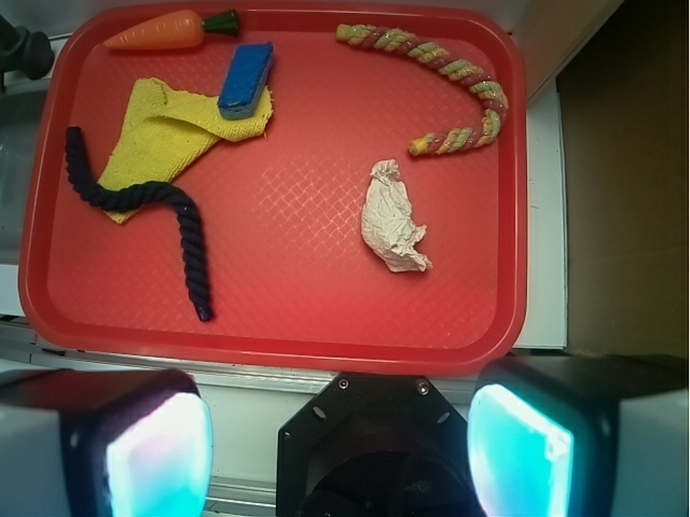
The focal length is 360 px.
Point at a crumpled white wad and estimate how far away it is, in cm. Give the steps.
Pixel: (394, 215)
Edges: (371, 181), (411, 270)
Span in the image = √((411 − 371)² + (270 − 181)²) = 98 px
Actual span ≈ 7.3 cm
Distance = focal length × actual span / span in the image = 360 × 7.3 / 98 = 26.8 cm
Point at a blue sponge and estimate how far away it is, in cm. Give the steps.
Pixel: (245, 79)
Edges: (227, 74), (264, 86)
Span in the image = √((264 − 227)² + (86 − 74)²) = 39 px
Actual span ≈ 3.0 cm
Distance = focal length × actual span / span in the image = 360 × 3.0 / 39 = 27.7 cm
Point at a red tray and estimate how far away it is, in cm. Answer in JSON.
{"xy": [323, 324], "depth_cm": 28.1}
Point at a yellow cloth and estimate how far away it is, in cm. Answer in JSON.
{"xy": [174, 123], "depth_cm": 28.8}
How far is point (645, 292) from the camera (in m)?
0.207
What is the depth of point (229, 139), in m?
0.286
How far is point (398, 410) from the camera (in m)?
0.256
